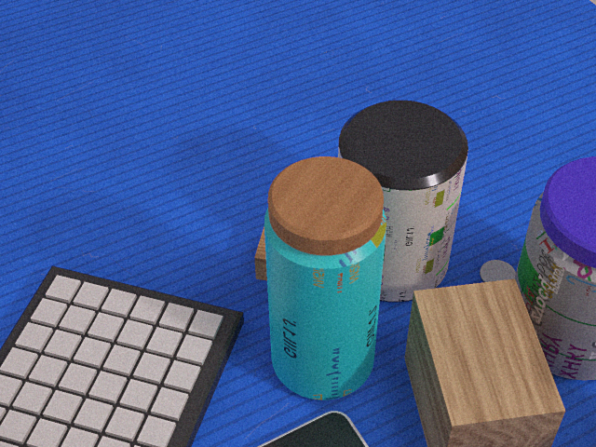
<question>I want the one farther from the camera, the jar @ (324,275) or the coin @ (496,271).
A: the jar B: the coin</question>
<answer>B</answer>
<question>What's the depth of the block @ (480,369) in this frame?
A: 35 inches B: 19 inches</question>
<answer>B</answer>
<question>Report the depth value at the can @ (412,187).
A: 40 inches B: 20 inches C: 79 inches</question>
<answer>B</answer>
<question>How far is pixel (535,208) from where the picture was taken?
A: 4 inches B: 20 inches C: 42 inches D: 9 inches</question>
<answer>B</answer>
